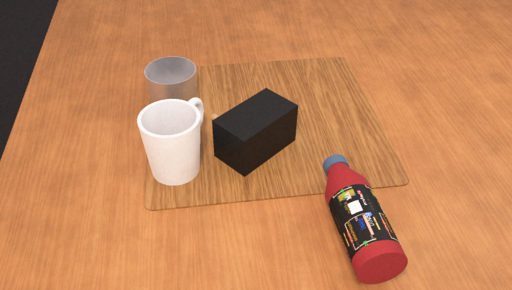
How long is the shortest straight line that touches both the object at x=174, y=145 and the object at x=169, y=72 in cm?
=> 5.7
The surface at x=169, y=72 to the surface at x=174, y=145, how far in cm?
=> 22.7
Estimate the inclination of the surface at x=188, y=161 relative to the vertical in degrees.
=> 4
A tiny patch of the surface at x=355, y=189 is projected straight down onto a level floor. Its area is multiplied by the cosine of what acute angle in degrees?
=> 3
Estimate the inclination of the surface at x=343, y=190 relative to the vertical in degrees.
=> 59
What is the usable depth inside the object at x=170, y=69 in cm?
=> 4.6
